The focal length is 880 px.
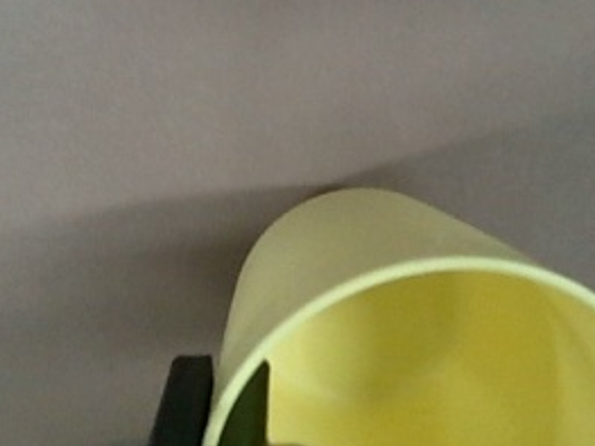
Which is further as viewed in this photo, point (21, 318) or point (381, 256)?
point (21, 318)

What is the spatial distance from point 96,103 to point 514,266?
106mm

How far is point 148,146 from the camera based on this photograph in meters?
0.202

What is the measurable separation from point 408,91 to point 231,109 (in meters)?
0.042

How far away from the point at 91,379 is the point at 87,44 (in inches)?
3.27

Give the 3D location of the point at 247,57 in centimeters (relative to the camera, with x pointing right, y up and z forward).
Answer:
(-1.1, 3.8, 19.7)

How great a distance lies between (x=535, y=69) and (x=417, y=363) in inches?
3.04

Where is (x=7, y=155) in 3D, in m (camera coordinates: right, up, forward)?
(-0.066, 0.016, 0.199)

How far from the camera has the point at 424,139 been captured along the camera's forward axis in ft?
0.686

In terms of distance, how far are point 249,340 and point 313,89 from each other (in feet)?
0.263

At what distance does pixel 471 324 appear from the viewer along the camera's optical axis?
0.214m

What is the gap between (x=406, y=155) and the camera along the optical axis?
21.0cm

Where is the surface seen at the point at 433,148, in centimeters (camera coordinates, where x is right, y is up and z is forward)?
(3.2, 1.8, 21.0)

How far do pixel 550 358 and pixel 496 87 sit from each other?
63 millimetres

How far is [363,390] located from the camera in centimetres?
22.5

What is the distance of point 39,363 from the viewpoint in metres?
0.217

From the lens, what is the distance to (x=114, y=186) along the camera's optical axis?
0.670 ft

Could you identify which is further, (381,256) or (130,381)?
(130,381)

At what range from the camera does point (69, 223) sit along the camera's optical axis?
8.11 inches

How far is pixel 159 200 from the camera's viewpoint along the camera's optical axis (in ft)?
0.678
